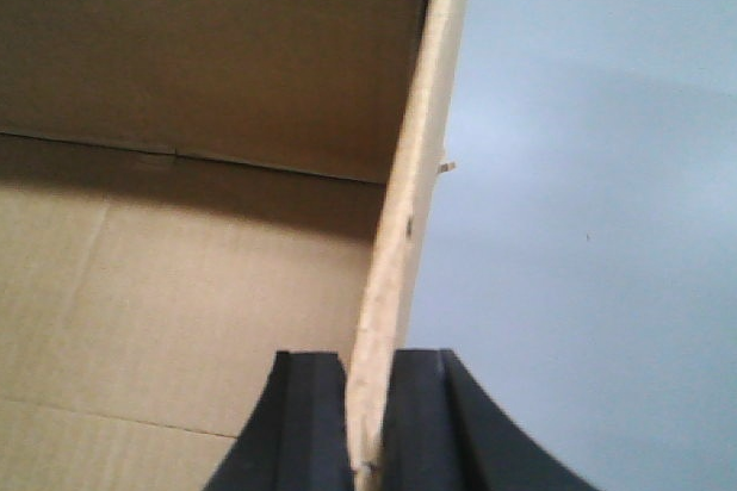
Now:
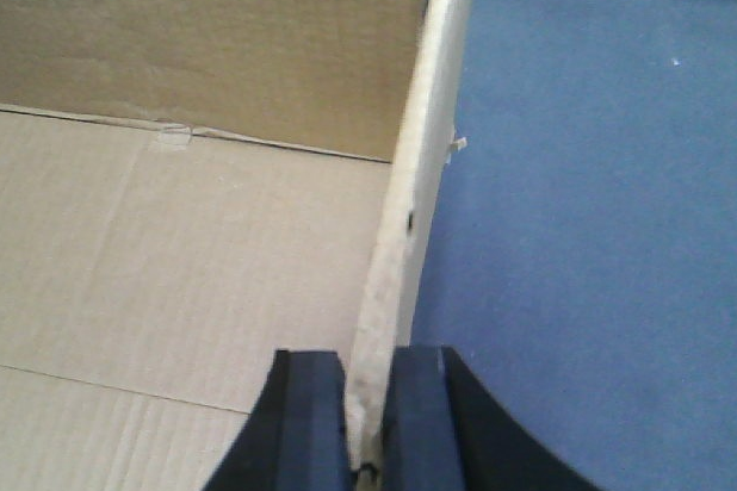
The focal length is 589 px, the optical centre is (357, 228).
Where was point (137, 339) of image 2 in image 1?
[122, 364]
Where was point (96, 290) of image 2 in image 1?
[77, 314]
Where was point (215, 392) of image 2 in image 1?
[203, 419]
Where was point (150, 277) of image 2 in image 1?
[135, 300]
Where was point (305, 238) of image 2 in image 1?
[294, 260]
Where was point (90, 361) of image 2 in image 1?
[72, 388]
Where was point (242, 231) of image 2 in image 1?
[230, 253]
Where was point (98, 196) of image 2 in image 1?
[79, 215]
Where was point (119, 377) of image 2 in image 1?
[103, 404]
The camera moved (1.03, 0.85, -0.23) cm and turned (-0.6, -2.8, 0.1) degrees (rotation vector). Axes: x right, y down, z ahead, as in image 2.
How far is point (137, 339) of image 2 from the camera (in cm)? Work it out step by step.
In image 1: (122, 364)
Lens distortion: small
Without the rotation = (122, 364) rotated by (0.6, 2.8, -0.1) degrees = (155, 356)
Disparity in x = 155 - 137 = 18 px
Pixels from centre = 155 - 357 = -202 px
Depth = (focal length * move right - pixels from centre * move ahead) / disparity = (589 * 1.03 - (-202) * (-0.23)) / 18 = (606.67 - 46.46) / 18 = 560.21 / 18 = 31.1 cm
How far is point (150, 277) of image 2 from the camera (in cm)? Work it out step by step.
In image 1: (135, 300)
Lens distortion: small
Without the rotation = (135, 300) rotated by (0.6, 2.8, -0.1) degrees = (168, 293)
Disparity in x = 168 - 150 = 18 px
Pixels from centre = 168 - 357 = -189 px
Depth = (focal length * move right - pixels from centre * move ahead) / disparity = (589 * 1.03 - (-189) * (-0.23)) / 18 = (606.67 - 43.47) / 18 = 563.2 / 18 = 31.3 cm
